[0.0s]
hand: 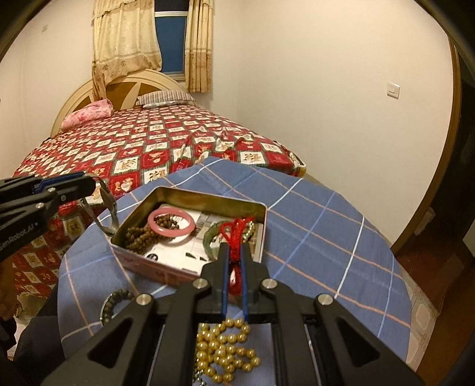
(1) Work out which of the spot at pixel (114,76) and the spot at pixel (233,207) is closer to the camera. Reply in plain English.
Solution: The spot at pixel (233,207) is closer.
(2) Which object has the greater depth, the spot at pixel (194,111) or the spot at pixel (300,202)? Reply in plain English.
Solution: The spot at pixel (194,111) is the farther one.
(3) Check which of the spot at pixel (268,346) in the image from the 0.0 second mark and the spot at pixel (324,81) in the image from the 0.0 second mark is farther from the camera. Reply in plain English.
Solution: Farther: the spot at pixel (324,81) in the image from the 0.0 second mark
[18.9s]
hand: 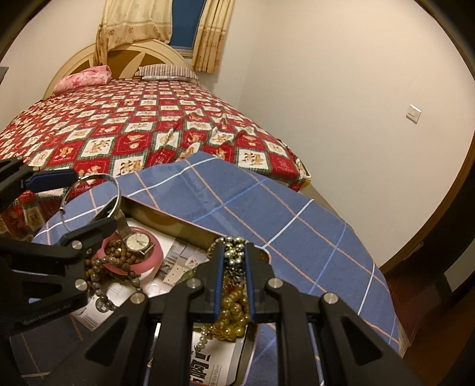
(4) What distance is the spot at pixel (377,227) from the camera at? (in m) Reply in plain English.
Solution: Looks like 0.945 meters.
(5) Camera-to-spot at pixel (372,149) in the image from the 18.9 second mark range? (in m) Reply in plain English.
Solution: The camera is 0.904 meters from the spot at pixel (372,149) in the image from the 18.9 second mark.
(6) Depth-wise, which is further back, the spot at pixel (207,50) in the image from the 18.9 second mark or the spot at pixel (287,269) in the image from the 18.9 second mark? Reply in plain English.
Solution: That's the spot at pixel (207,50) in the image from the 18.9 second mark.
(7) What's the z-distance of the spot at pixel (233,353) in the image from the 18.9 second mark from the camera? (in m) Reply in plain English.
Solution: Estimated at 0.135 meters.
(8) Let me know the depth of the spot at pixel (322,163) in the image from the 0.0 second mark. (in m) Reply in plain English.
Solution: I'd estimate 1.407 meters.
